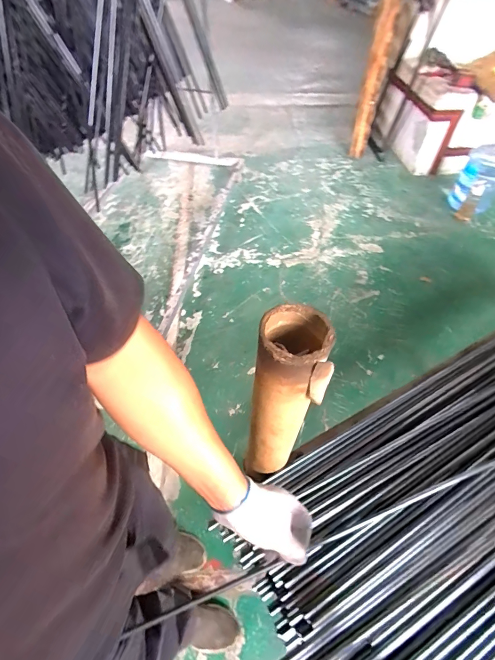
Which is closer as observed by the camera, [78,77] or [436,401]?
[436,401]

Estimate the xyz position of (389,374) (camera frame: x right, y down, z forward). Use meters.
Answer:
(0.617, 0.191, 1.573)

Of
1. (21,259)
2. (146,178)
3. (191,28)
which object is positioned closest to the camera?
(21,259)

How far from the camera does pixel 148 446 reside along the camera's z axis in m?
0.440

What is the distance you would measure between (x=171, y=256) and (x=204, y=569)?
60.16 inches

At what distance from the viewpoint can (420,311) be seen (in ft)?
6.283

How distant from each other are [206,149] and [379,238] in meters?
1.377

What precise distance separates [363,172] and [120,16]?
1859 millimetres

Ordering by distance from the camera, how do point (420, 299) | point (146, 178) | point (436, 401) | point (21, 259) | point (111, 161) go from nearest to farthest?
point (21, 259) → point (436, 401) → point (111, 161) → point (420, 299) → point (146, 178)

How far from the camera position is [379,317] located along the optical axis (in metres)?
1.843

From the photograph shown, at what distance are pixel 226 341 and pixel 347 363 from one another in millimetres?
570

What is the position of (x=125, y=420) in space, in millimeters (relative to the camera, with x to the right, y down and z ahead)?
(-144, 107, 428)

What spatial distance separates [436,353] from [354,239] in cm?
86.3

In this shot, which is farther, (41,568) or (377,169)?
(377,169)

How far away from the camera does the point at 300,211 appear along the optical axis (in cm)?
229.4

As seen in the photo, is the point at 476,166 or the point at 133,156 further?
the point at 476,166

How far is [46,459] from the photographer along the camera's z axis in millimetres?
230

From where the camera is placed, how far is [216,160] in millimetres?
2595

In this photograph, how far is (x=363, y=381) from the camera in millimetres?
1600

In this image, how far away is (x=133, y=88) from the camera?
130.9cm

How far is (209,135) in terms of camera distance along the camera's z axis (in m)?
2.493

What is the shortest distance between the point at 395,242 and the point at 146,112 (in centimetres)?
146.8

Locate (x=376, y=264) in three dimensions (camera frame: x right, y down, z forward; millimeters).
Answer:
(703, -359, 1976)
